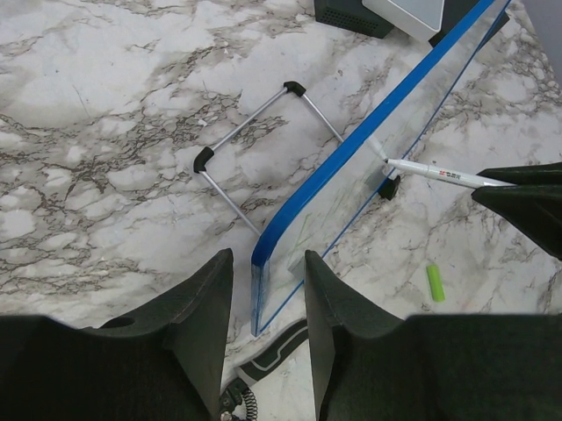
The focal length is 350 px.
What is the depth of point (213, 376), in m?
0.11
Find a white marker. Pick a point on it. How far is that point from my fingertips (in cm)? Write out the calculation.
Where the fingertips would meet: pixel (268, 258), depth ≈ 14.9 cm
White marker: pixel (467, 180), depth ≈ 24.8 cm
Ahead = object depth - fingertip depth = 24.8 - 14.9 = 9.9 cm
Right of the fingertips ≈ 14.0 cm
Down from the fingertips ≈ -4.4 cm
Straight-line distance = √(ahead² + right² + down²) = √(9.9² + 14.0² + (-4.4)²) = 17.7 cm
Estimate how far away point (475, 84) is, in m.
0.51
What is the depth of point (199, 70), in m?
0.34
